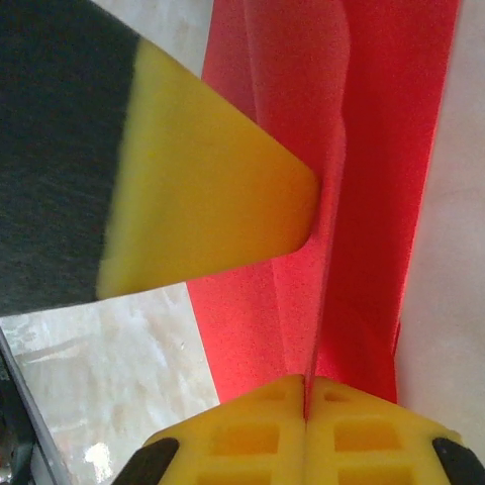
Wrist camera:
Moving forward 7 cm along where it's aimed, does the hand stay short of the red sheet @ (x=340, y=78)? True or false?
False.
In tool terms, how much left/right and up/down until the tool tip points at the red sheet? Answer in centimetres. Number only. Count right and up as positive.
(0.9, 6.7)
